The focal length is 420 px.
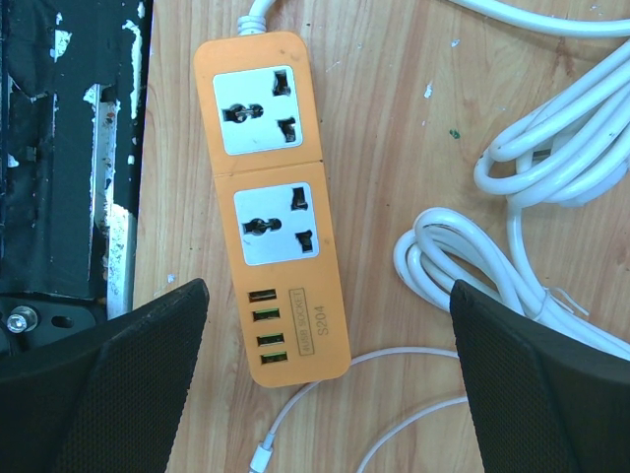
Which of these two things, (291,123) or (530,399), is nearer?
(530,399)

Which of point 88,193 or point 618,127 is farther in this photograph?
point 88,193

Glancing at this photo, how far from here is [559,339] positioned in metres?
0.089

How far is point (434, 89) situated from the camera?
20.7 cm

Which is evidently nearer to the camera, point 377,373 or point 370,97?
point 370,97

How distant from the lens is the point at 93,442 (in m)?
0.087

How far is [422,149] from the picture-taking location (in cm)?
21.3

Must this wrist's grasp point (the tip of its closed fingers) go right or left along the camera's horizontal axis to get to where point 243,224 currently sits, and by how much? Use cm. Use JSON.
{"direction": "left", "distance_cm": 3.6}

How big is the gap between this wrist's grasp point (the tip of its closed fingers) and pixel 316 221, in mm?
49

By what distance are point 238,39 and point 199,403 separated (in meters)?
0.190

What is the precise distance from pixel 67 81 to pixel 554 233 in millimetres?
260

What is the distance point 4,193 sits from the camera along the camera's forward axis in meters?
0.219

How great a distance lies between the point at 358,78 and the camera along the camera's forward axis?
207 mm

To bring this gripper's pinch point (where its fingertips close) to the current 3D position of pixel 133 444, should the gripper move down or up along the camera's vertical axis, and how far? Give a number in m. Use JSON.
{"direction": "down", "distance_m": 0.030}

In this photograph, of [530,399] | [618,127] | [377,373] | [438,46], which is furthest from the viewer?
[377,373]

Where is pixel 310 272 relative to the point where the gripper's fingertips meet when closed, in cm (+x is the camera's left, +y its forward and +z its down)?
(0.6, 4.5, -0.2)

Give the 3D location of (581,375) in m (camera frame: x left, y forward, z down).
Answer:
(-0.042, 0.064, 0.022)

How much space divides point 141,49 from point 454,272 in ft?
0.616

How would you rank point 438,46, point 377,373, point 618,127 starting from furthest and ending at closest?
1. point 377,373
2. point 438,46
3. point 618,127

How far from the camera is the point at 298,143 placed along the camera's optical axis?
184mm

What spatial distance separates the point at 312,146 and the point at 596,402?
0.147 metres

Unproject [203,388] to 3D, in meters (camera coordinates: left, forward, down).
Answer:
(0.062, 0.241, 0.085)

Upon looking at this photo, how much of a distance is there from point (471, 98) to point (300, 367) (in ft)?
0.516

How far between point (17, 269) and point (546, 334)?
0.246 meters

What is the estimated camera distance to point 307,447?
0.810 ft

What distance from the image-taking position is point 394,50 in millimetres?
204

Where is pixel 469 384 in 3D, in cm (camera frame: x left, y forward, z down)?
(-4.6, 12.3, 4.4)
